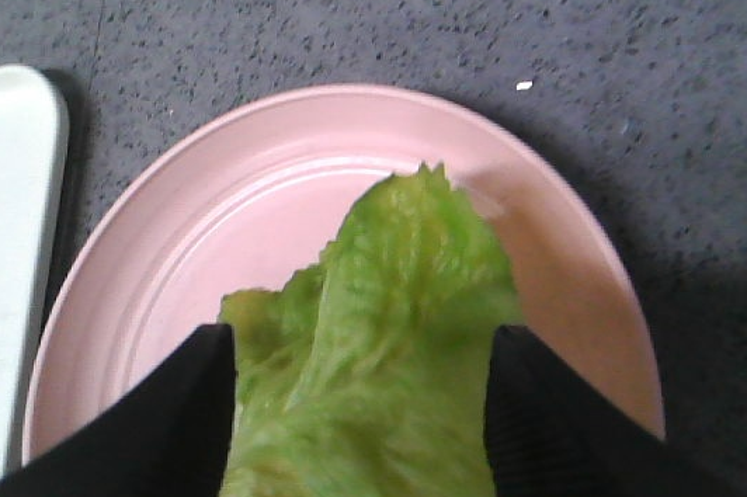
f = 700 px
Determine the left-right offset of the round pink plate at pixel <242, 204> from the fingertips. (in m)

left 0.041

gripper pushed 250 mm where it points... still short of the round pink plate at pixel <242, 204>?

No.

